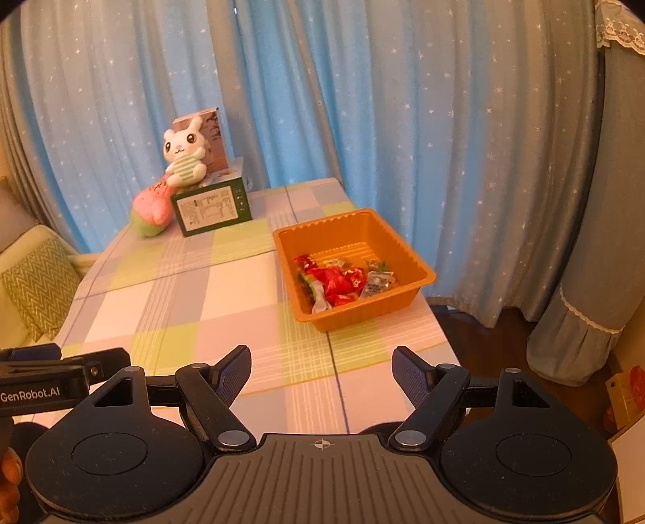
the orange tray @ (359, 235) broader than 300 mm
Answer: No.
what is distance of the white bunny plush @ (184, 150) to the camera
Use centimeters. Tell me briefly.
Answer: The distance between the lens and the white bunny plush @ (184, 150) is 69.3 cm.
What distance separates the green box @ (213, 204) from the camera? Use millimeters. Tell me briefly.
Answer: The green box @ (213, 204) sits 754 mm from the camera.
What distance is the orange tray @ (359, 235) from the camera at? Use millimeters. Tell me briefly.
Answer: Seen from the camera, the orange tray @ (359, 235) lies at a depth of 643 mm.
